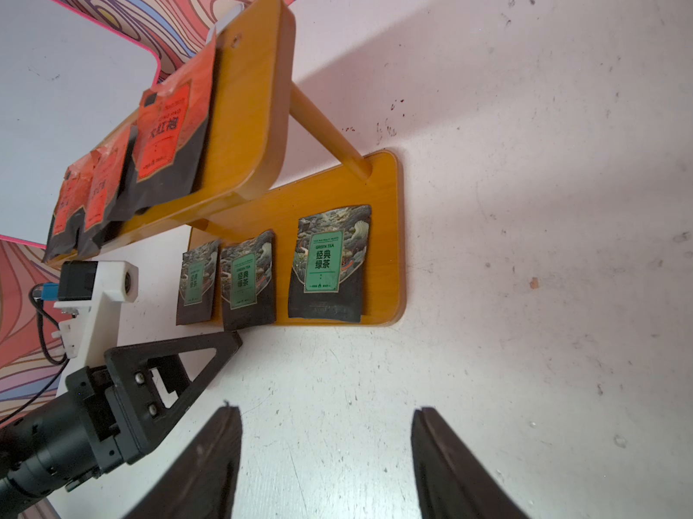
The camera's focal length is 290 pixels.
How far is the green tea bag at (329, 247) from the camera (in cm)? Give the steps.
Actual size ≈ 8.9 cm
Opposite edges: (323, 318), (333, 209)
Size in pixels = sqrt((333 - 323)^2 + (318 - 209)^2) = 109 px
Distance = focal length * actual size / size in pixels = 290 * 8.9 / 109 = 23.7 cm
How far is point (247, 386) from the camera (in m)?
0.28
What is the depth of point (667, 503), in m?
0.13
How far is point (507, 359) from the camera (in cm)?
17.1
